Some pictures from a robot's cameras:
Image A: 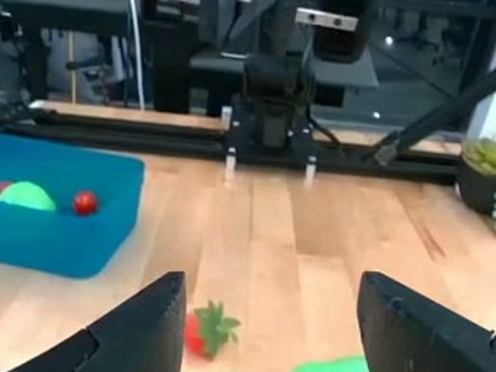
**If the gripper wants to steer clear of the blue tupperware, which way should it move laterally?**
right

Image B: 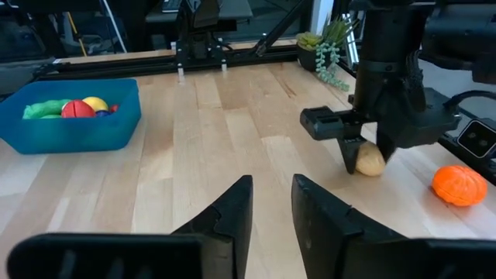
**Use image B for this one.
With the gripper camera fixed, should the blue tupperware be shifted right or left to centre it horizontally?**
right

